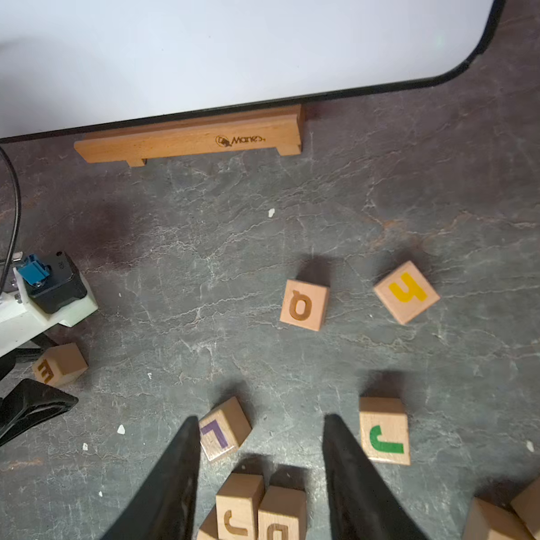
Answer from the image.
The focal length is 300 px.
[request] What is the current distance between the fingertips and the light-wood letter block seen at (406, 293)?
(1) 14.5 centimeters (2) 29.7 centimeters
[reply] 1
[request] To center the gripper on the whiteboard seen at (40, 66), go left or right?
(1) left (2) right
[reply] 1
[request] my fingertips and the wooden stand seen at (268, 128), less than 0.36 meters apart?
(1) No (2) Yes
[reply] 2
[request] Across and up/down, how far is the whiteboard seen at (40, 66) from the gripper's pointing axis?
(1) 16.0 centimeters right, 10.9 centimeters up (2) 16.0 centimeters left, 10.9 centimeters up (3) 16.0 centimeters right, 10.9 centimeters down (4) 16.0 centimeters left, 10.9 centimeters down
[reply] 2
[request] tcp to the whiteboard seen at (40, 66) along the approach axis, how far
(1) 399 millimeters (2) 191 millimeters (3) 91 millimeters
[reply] 2
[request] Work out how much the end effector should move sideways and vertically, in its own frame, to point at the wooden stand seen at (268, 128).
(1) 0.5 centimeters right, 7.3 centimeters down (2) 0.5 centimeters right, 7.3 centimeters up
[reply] 2
